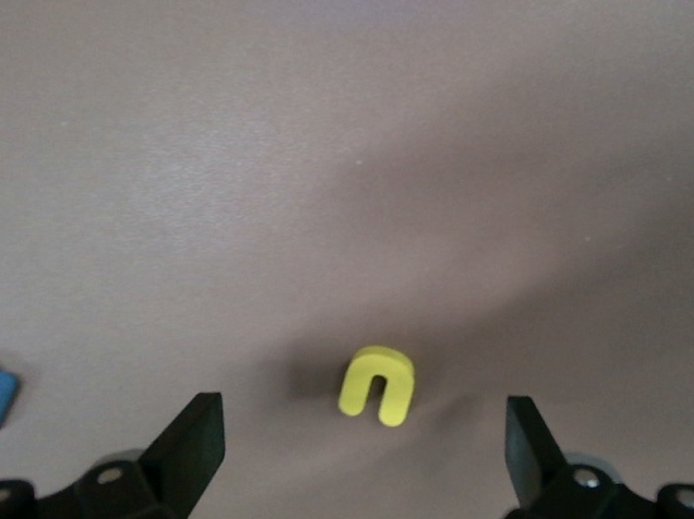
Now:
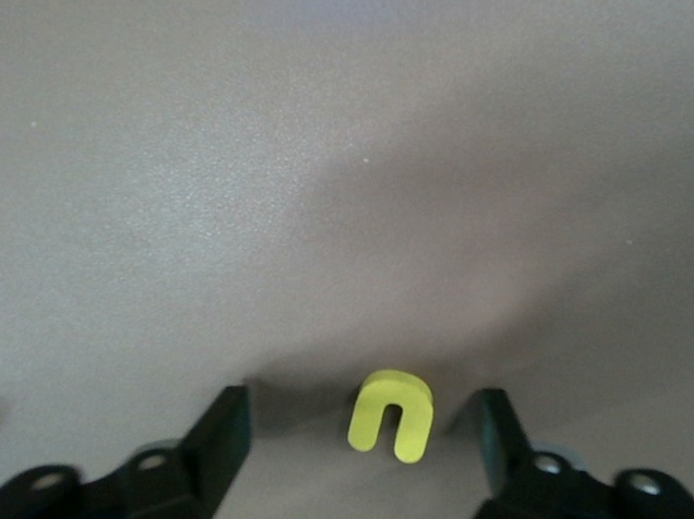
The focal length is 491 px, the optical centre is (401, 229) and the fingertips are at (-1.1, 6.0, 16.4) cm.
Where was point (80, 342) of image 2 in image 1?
[103, 318]
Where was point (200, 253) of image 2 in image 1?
[211, 240]
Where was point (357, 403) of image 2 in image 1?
[347, 373]
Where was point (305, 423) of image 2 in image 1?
[301, 391]
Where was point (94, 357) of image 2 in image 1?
[115, 331]
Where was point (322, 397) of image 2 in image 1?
[317, 368]
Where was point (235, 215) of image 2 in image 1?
[243, 208]
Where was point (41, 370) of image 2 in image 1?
[69, 341]
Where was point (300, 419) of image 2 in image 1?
[296, 387]
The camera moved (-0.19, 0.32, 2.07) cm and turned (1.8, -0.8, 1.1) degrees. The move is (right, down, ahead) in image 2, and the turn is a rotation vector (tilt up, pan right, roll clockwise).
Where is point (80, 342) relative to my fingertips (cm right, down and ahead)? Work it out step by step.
In image 1: (103, 318)
Lens distortion: small
With the camera's turn undone = (103, 318) rotated by (-1.8, 0.8, -1.1) degrees = (112, 339)
Shift in x = 112 - 80 = 32 px
Pixels from centre = 112 - 401 = -289 px
Depth = (focal length * move right - pixels from centre * move ahead) / shift = (491 * (-0.19) - (-289) * 2.07) / 32 = (-93.29 - (-598.23)) / 32 = 504.94 / 32 = 15.8 cm
Right of the camera ≈ -10.5 cm
Down from the camera ≈ 3.7 cm
From the fingertips = (right, down, depth) - fingertips = (-10.5, 3.7, 15.8) - (-1.1, 6.0, 16.4) = (-9.4, -2.3, -0.6) cm
Would the fingertips close on that exact spot? no
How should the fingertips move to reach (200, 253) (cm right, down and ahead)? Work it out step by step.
In image 1: (211, 240)
Lens distortion: small
With the camera's turn undone = (211, 240) rotated by (-1.8, 0.8, -1.1) degrees = (219, 259)
Shift in x = 219 - 200 = 19 px
Pixels from centre = 219 - 401 = -182 px
Depth = (focal length * move right - pixels from centre * move ahead) / shift = (491 * (-0.19) - (-182) * 2.07) / 19 = (-93.29 - (-376.74)) / 19 = 283.45 / 19 = 14.9 cm
Right of the camera = (x - centre x) * depth / focal length = (200 - 401) * 14.9 / 491 = -6.1 cm
Down from the camera = (y - centre y) * depth / focal length = (253 - 229) * 14.9 / 491 = 0.7 cm
From the fingertips = (right, down, depth) - fingertips = (-6.1, 0.7, 14.9) - (-1.1, 6.0, 16.4) = (-5.0, -5.3, -1.5) cm
Would the fingertips close on that exact spot? no
